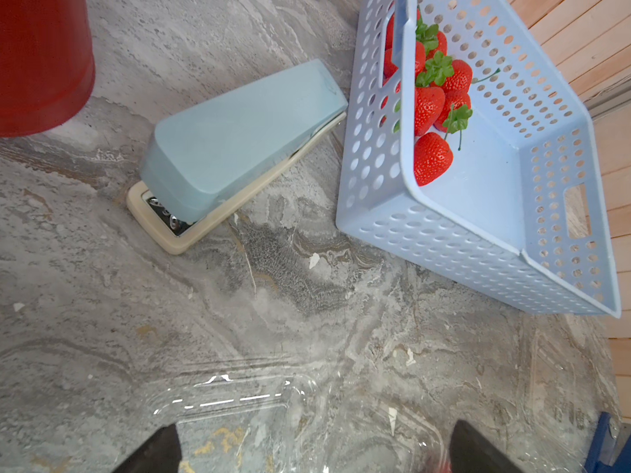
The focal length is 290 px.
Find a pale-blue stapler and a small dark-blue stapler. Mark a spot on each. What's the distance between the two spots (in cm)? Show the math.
Pale-blue stapler: at (241, 135), depth ≈ 13.2 cm
Small dark-blue stapler: at (624, 467), depth ≈ 36.7 cm
Gap in the image plane ≈ 51.1 cm
Depth gap = 36.7 - 13.2 = 23.5 cm
Straight-line distance = √(gap in the image plane² + depth gap²) = √(51.1² + 23.5²) = 56.2 cm
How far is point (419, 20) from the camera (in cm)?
27.8
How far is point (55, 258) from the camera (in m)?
0.14
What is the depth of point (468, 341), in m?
0.30
